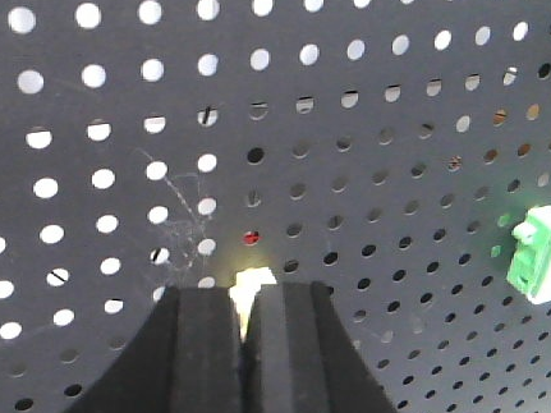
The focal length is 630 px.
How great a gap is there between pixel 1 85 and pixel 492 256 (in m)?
0.199

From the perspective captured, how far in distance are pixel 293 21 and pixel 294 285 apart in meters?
0.095

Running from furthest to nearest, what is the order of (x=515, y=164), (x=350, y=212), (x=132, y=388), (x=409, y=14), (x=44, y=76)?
1. (x=515, y=164)
2. (x=350, y=212)
3. (x=409, y=14)
4. (x=44, y=76)
5. (x=132, y=388)

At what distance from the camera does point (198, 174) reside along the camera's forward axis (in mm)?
189

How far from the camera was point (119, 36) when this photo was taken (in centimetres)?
16.0

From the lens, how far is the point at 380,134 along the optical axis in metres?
0.209

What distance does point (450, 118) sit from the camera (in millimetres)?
218

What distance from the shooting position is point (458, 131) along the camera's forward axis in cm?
22.2

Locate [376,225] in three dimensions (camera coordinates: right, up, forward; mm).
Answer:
(36, -7, 229)

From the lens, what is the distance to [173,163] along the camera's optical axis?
0.184 meters

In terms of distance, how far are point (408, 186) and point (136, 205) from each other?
0.097 m

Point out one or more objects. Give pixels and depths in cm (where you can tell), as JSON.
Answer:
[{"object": "toggle", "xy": [540, 251], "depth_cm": 25.4}, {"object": "yellow switch", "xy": [252, 281]}]

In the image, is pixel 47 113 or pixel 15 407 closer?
pixel 47 113

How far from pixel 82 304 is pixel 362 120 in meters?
0.106

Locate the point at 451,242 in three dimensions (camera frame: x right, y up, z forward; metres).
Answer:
(0.068, -0.014, 0.250)

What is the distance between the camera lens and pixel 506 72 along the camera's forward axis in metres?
0.217

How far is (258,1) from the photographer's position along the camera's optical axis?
6.68 inches

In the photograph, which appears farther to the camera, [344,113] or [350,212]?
[350,212]
